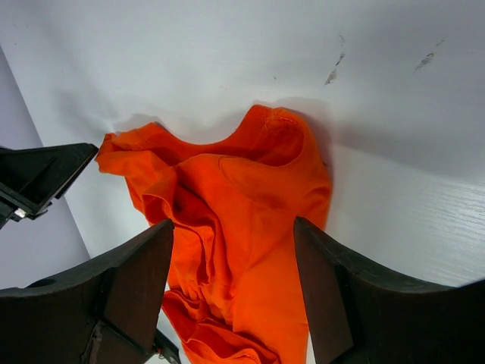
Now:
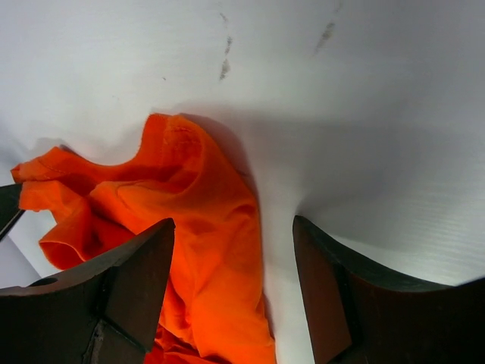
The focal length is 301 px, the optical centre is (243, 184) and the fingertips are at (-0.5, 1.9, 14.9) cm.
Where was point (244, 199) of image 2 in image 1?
[324, 183]
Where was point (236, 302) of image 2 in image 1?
[290, 277]
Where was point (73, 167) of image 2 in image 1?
[163, 142]
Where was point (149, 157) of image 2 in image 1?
[243, 139]
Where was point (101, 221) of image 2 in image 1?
[183, 190]
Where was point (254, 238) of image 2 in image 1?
[322, 217]
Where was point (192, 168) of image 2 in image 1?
[282, 152]
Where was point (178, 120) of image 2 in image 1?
[282, 112]
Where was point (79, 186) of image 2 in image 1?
[167, 158]
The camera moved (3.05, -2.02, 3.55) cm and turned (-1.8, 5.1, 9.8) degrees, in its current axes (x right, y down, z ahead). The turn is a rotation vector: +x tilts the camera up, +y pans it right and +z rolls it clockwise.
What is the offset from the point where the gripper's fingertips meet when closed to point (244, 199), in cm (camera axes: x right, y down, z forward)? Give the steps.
In image 1: (324, 183)
Lens distortion: small
Corrected for the turn = (324, 183) rotated by (1.8, -5.1, -9.8) degrees = (294, 162)
Disparity in x = 294 - 244 = 50 px
Pixels from centre = 294 - 243 = 51 px
Depth = (focal length * move right - pixels from centre * move ahead) / disparity = (301 * 3.05 - 51 * 3.55) / 50 = (918.05 - 181.05) / 50 = 737 / 50 = 14.7 cm
Right of the camera = (x - centre x) * depth / focal length = (244 - 243) * 14.7 / 301 = 0.0 cm
Down from the camera = (y - centre y) * depth / focal length = (199 - 184) * 14.7 / 301 = 0.7 cm
Offset = (right, down, depth) - fingertips = (0.0, 0.7, 14.7) - (-0.5, 1.9, 14.9) = (0.5, -1.2, -0.2) cm
Would the fingertips close on that exact spot? maybe
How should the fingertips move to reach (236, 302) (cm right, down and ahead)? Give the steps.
In image 1: (290, 277)
Lens distortion: small
Corrected for the turn = (290, 277) rotated by (1.8, -5.1, -9.8) degrees = (277, 259)
Disparity in y = 259 - 302 = -43 px
Pixels from centre = 259 - 184 = 75 px
Depth = (focal length * move down - pixels from centre * move ahead) / disparity = (301 * (-2.02) - 75 * 3.55) / (-43) = (-608.02 - 266.25) / (-43) = -874.27 / (-43) = 20.3 cm
Right of the camera = (x - centre x) * depth / focal length = (236 - 243) * 20.3 / 301 = -0.5 cm
Down from the camera = (y - centre y) * depth / focal length = (302 - 184) * 20.3 / 301 = 8.0 cm
Offset = (right, down, depth) - fingertips = (-0.5, 8.0, 20.3) - (-0.5, 1.9, 14.9) = (0.0, 6.1, 5.4) cm
Would the fingertips close on that exact spot? no
